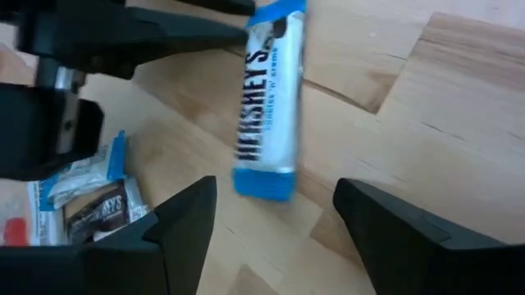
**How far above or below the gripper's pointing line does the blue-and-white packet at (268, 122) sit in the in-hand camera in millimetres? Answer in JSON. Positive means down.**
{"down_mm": -24}

